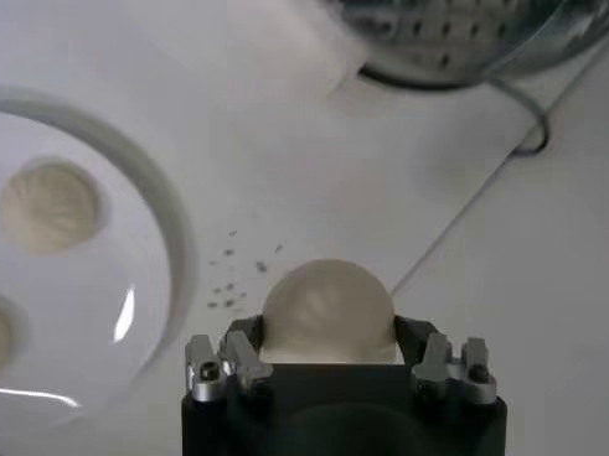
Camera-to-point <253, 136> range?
17 in.

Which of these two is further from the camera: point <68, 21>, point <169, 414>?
Point <169, 414>.

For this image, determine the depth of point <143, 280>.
17 in.

